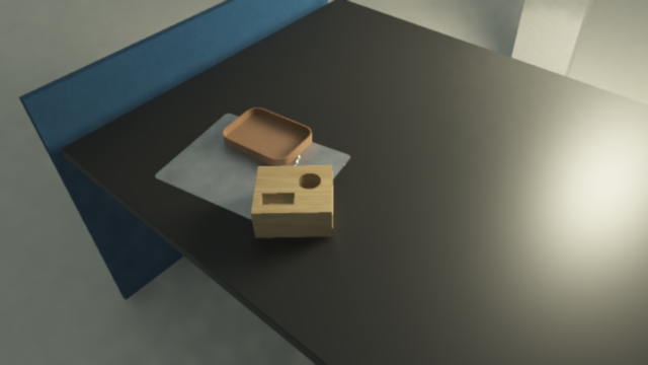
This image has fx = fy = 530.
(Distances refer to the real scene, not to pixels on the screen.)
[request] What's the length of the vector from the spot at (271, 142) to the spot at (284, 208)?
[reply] 27.0 centimetres.
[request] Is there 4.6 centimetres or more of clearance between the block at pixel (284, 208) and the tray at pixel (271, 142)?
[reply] Yes.
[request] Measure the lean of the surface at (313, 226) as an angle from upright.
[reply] 0 degrees.
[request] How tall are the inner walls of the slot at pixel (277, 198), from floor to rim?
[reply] 1.4 centimetres.
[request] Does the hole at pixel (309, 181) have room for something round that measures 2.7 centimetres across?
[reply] Yes.
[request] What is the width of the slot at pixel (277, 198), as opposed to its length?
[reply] 2.9 centimetres.
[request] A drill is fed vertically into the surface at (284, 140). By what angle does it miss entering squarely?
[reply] 0 degrees.
